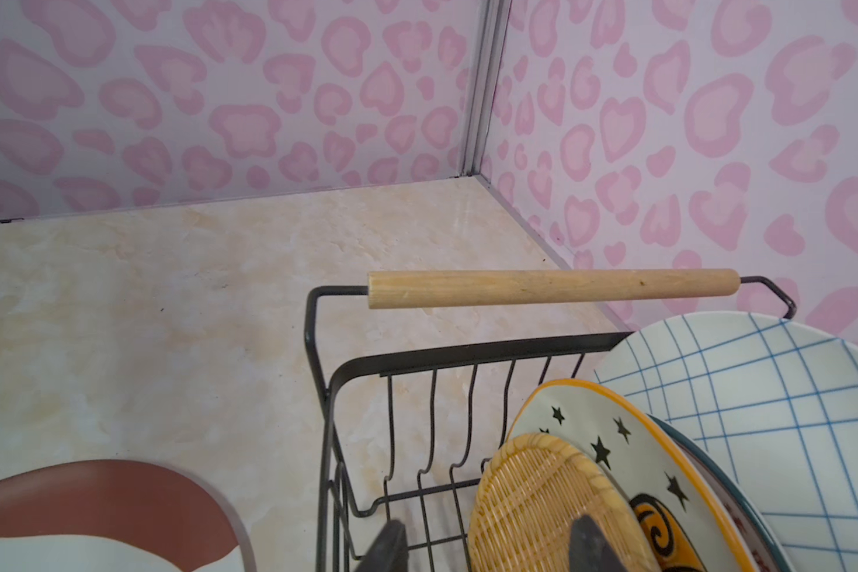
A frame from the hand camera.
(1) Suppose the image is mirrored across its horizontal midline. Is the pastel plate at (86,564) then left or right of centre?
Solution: Left
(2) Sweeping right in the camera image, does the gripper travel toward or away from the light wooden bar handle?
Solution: Away from
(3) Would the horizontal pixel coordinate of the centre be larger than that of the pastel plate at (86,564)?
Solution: Yes
